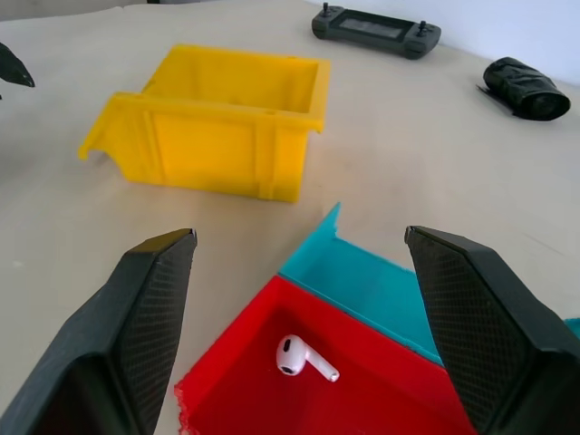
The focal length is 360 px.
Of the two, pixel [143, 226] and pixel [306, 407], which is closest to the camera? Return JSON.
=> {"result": "pixel [306, 407]"}
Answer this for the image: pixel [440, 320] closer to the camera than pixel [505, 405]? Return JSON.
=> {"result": false}
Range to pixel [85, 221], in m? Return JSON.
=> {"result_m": 0.258}
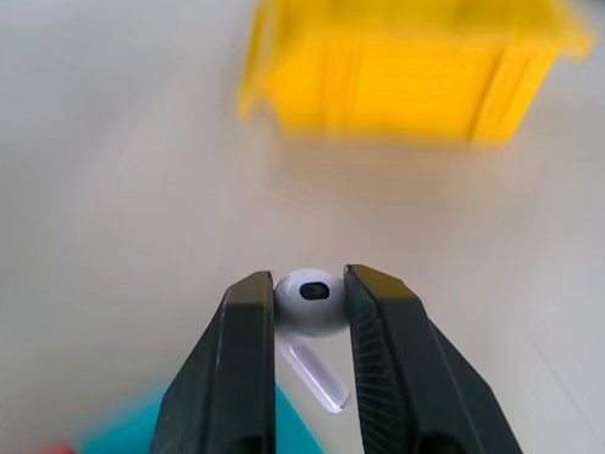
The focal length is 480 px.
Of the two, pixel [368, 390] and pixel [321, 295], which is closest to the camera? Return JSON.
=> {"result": "pixel [368, 390]"}
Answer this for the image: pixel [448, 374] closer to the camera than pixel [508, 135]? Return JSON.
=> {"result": true}
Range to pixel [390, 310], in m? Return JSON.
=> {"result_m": 0.074}
